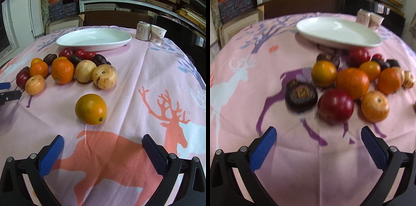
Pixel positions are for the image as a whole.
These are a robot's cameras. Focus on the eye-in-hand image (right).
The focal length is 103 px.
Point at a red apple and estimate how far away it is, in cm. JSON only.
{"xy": [335, 104], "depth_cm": 10.4}
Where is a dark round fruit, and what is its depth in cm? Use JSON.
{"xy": [301, 95], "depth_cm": 12.5}
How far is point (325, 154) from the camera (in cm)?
10.5
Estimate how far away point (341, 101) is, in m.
0.10
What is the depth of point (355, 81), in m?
0.12
